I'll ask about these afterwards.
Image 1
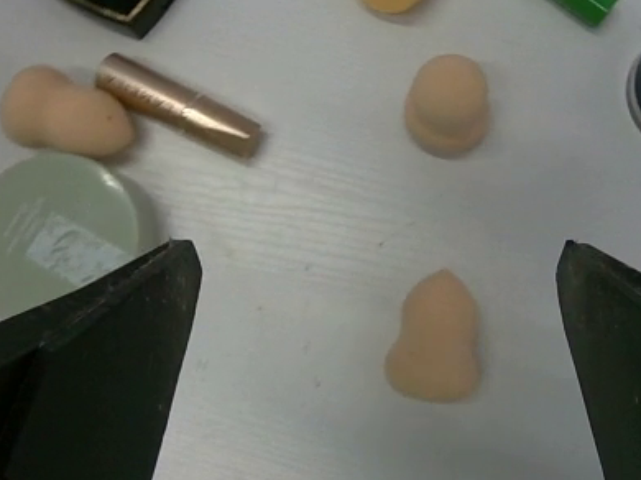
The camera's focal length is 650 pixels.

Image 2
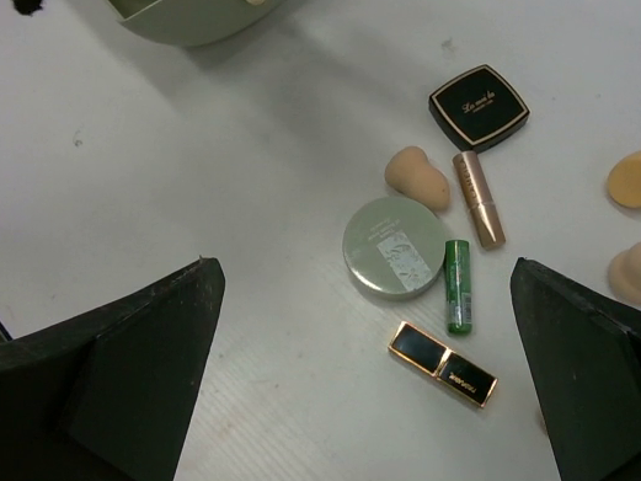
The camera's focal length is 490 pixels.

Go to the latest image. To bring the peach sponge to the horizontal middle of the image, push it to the left.
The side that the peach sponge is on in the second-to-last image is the right.
